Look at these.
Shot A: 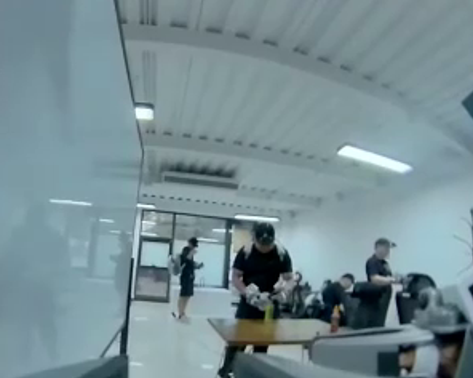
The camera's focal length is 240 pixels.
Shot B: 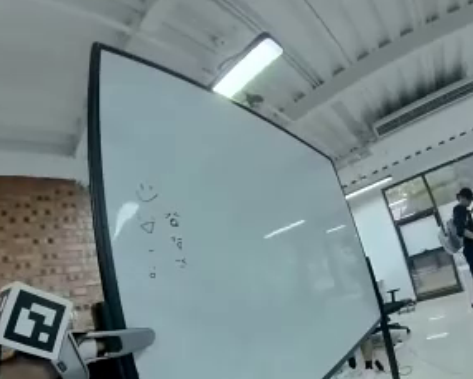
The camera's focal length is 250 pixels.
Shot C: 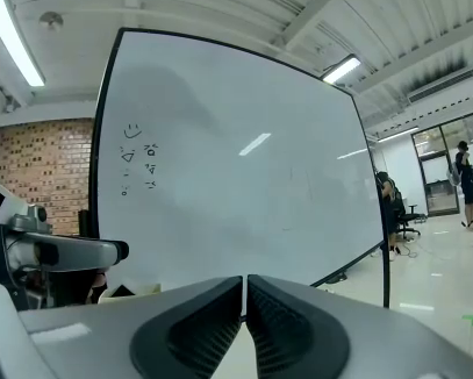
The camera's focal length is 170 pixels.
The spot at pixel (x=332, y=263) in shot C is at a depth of 0.5 metres.
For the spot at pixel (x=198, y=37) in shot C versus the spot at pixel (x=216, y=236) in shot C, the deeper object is the spot at pixel (x=198, y=37) in shot C.
